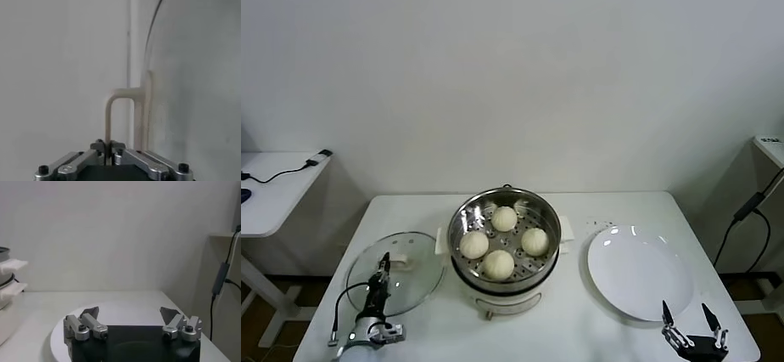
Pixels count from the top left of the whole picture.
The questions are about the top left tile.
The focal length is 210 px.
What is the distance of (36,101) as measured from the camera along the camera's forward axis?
0.539m

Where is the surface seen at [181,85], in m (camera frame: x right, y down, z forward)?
(0.067, -0.006, 0.249)

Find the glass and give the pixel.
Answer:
[209, 104]

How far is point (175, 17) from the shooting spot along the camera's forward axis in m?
0.256

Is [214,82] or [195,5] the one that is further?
[195,5]

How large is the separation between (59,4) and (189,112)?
0.423 metres

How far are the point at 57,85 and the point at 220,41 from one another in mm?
437

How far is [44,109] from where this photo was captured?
1.788 ft

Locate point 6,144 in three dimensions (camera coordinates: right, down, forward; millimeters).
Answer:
(-317, 150, 550)

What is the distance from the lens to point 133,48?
0.506 m

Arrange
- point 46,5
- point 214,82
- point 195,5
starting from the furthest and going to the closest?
point 46,5, point 195,5, point 214,82

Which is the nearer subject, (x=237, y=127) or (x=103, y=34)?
(x=237, y=127)

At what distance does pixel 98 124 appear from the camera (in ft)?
1.866

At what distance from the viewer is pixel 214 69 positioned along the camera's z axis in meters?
0.185

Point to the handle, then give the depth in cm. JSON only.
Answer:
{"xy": [120, 111], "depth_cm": 56.9}

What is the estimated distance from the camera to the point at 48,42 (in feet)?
1.699

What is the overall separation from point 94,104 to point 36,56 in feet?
0.636

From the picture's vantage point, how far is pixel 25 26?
50.4 cm

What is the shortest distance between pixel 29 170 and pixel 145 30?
48.6cm
